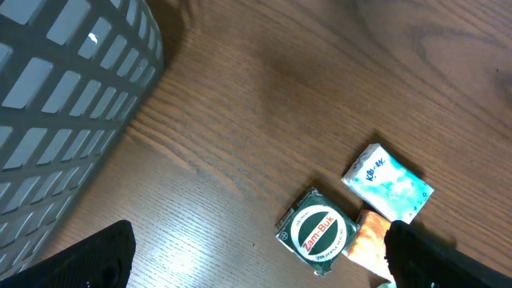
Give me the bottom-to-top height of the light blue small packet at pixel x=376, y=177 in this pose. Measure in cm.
It stands 3.3 centimetres high.

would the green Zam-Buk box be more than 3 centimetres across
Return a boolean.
True

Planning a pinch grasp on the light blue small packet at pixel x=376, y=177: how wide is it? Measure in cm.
5.1 centimetres, roughly.

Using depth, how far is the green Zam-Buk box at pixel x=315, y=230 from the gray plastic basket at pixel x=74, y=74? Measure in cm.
Approximately 23.9 centimetres.

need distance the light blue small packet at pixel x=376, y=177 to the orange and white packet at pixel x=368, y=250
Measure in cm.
Somewhere around 7.3 centimetres.

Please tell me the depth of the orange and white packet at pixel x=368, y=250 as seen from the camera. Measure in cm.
About 25.8 centimetres.

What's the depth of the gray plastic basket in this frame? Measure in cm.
Approximately 15.7 centimetres.

